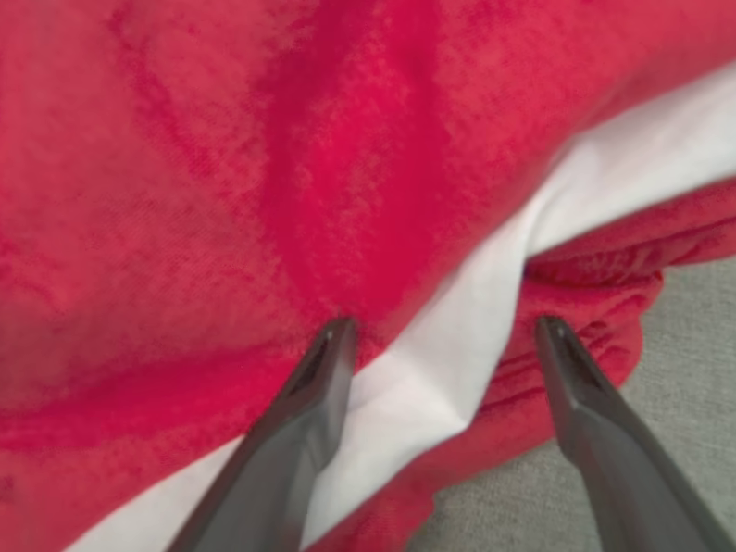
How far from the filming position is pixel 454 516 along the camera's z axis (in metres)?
0.111

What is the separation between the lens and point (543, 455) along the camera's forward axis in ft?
0.370

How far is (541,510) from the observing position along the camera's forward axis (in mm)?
106

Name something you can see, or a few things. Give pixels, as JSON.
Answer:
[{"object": "garment", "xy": [253, 156]}]

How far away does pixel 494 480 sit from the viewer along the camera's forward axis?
11.3 cm

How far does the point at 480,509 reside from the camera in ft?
0.360

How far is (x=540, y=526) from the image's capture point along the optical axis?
0.340 feet

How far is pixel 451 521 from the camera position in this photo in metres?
0.110
